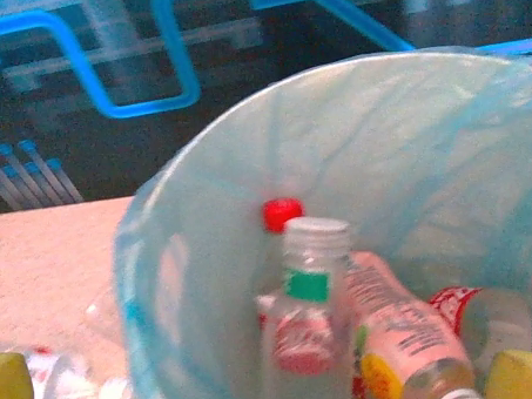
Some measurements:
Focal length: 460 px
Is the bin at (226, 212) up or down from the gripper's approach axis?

Down

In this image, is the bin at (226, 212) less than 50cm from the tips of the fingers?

Yes

